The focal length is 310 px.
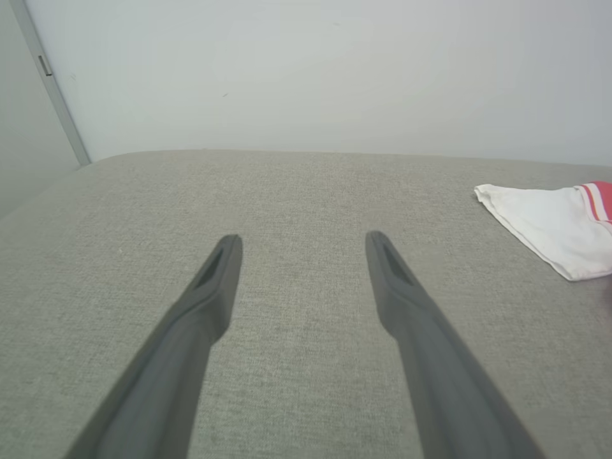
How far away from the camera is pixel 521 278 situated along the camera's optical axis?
23.0cm

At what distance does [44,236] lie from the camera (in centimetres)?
30.0

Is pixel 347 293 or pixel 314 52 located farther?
pixel 314 52

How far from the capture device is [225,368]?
18.7cm

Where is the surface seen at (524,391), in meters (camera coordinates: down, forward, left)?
(0.093, 0.170, -0.125)

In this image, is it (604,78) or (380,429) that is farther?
(604,78)

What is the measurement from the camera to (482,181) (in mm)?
360

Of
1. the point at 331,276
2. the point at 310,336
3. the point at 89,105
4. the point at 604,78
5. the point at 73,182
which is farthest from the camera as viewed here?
the point at 89,105

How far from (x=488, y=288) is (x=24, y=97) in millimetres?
778

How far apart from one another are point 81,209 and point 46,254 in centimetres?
7.3

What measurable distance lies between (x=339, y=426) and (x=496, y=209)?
245mm

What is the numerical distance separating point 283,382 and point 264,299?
61 millimetres

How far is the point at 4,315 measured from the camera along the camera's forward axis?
223mm

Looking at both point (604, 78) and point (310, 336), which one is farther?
point (604, 78)

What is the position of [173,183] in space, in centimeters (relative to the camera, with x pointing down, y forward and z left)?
(-5.5, 37.2, 15.8)

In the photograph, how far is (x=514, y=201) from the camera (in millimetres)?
290

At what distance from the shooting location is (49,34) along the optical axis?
0.56 meters

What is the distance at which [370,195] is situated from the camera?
33.3 centimetres

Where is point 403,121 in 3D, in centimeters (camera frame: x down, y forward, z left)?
(-20.6, 57.7, -18.5)

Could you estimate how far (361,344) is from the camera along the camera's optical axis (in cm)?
19.5

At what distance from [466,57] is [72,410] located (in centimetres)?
65.3

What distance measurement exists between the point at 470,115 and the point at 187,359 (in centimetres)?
63.6

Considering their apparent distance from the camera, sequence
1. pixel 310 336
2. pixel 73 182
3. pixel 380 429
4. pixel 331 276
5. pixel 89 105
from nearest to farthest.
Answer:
pixel 380 429, pixel 310 336, pixel 331 276, pixel 73 182, pixel 89 105
